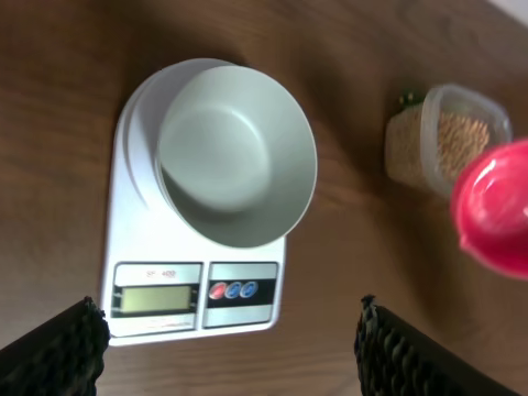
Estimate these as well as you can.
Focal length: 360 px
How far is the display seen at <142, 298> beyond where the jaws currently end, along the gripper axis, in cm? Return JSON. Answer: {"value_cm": 13.1}
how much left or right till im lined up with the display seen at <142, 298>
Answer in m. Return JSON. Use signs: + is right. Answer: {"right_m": -0.067}
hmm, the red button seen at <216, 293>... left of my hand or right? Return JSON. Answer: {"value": "left"}
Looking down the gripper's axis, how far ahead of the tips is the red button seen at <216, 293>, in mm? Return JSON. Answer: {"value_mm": 156}
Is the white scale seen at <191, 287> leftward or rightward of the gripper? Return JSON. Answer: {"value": "left"}
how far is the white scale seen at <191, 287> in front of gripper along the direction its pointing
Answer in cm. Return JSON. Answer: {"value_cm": 15.0}
